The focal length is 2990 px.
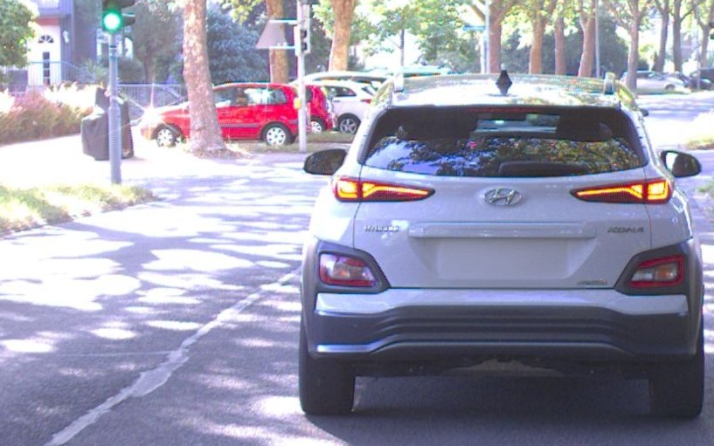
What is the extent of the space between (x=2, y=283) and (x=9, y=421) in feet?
31.1

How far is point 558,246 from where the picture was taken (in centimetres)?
1276

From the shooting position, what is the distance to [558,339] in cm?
1270

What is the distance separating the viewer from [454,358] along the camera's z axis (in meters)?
12.8

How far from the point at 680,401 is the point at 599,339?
0.58m

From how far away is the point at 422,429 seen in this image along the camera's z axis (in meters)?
13.3

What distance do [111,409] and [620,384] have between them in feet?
8.27

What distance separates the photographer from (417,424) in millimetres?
13462

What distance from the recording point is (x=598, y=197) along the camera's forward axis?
42.1ft

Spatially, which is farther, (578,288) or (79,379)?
(79,379)

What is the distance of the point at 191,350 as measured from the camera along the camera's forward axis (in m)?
17.3

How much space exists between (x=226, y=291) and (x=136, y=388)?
22.2ft

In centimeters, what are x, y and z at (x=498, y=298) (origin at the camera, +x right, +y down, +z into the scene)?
(60, 32, 1278)

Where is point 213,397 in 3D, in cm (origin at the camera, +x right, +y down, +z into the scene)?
(-69, 84, 1460)

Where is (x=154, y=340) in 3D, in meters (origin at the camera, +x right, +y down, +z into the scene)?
(-1.20, 0.69, 17.87)

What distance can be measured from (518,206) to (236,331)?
589 cm

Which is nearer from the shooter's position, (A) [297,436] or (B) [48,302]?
(A) [297,436]

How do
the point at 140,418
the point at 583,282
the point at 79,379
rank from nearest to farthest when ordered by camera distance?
the point at 583,282 → the point at 140,418 → the point at 79,379

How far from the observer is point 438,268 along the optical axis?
42.1 feet

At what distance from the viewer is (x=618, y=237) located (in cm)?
1278

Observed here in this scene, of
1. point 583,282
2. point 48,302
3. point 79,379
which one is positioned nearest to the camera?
point 583,282

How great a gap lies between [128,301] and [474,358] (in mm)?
8454
